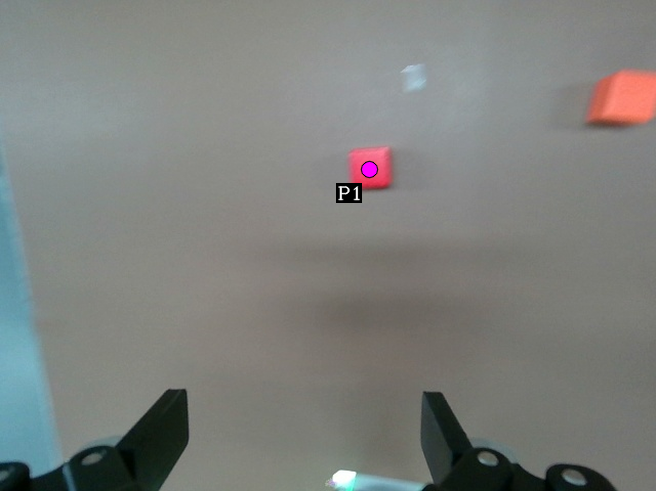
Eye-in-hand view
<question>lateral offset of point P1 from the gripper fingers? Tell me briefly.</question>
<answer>5.9 cm to the right.</answer>
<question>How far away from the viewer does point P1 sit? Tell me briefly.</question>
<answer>Maybe 50.9 cm.</answer>
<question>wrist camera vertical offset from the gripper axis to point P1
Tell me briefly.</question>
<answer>13.5 cm up in the tool frame.</answer>
